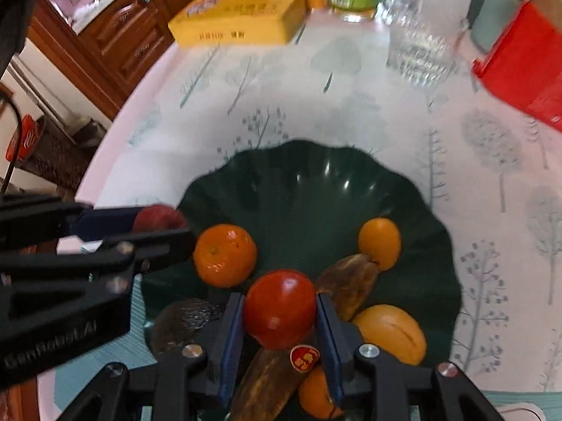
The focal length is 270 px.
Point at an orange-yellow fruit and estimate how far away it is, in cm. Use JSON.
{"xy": [392, 332], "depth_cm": 13.1}
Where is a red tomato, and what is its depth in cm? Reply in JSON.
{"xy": [281, 308], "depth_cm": 10.6}
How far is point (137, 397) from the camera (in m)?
0.063
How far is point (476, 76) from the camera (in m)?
0.228
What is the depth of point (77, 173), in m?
0.948
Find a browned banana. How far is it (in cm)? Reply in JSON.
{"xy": [265, 385], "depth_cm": 14.6}
